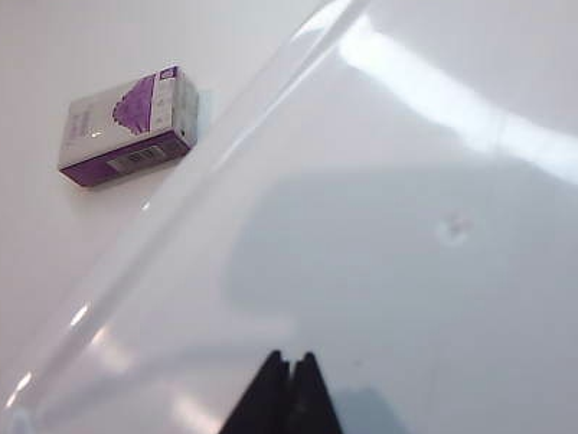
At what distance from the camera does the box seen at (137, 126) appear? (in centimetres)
Approximately 37.5 cm.

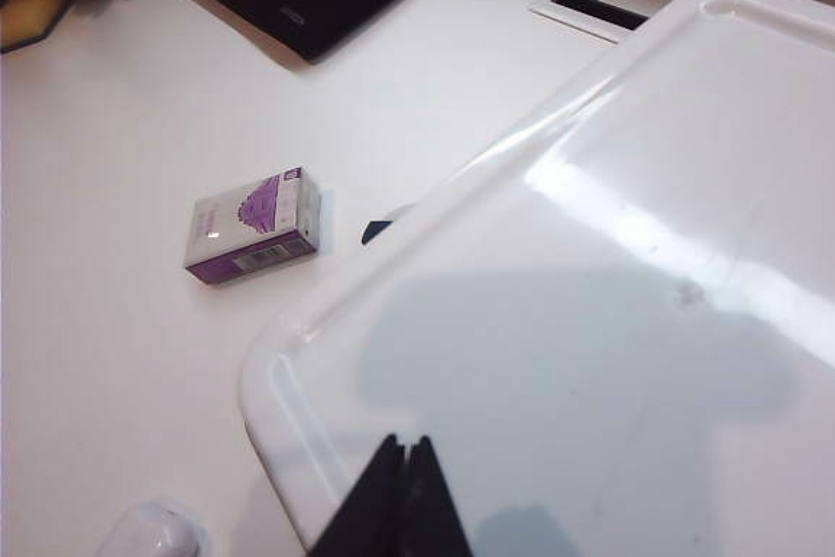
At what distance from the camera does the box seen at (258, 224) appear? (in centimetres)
Approximately 38.6 cm.

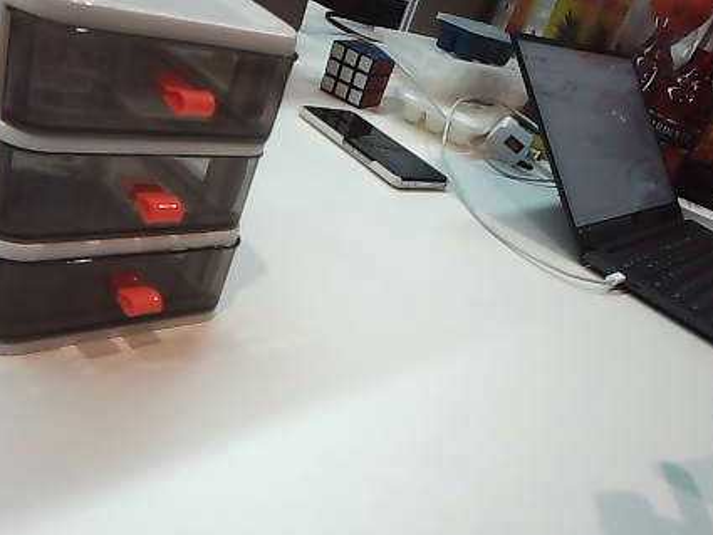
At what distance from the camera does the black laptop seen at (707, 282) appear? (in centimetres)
Approximately 72.4 cm.

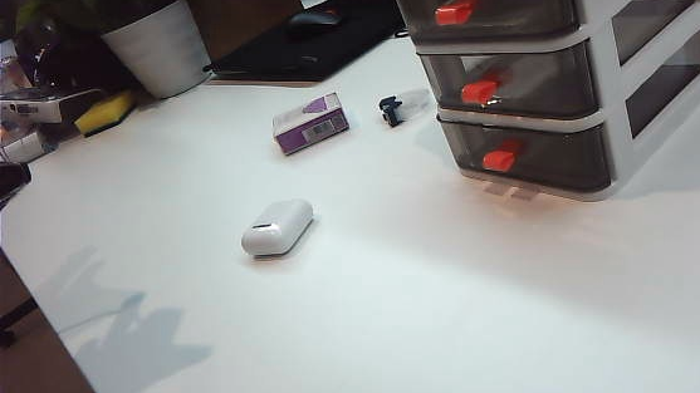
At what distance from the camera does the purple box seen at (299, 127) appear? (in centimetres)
Approximately 57.5 cm.

